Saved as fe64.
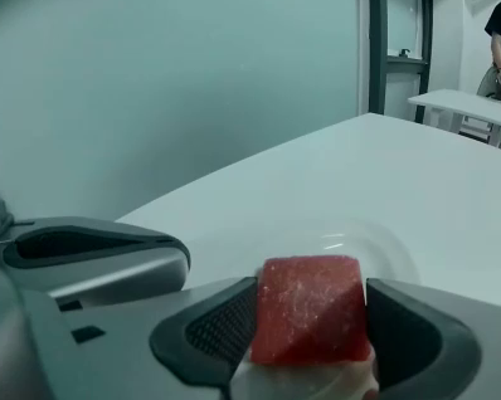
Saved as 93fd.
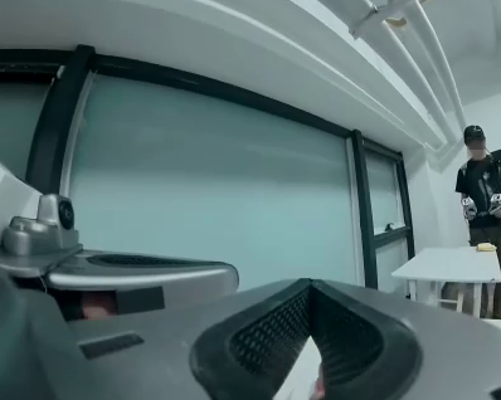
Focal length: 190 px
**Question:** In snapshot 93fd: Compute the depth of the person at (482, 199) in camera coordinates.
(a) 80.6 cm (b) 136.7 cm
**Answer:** (a)

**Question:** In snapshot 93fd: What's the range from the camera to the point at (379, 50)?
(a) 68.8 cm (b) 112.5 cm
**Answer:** (a)

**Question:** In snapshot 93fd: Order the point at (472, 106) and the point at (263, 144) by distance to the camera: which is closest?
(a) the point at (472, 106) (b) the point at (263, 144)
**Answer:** (b)

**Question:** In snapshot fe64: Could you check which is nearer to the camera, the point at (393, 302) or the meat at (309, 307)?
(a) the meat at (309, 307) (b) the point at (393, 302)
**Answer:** (b)

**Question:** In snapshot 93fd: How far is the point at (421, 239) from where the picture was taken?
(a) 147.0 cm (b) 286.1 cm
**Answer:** (a)

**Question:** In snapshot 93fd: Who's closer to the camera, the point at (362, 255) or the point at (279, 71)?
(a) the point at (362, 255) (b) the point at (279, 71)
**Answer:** (b)

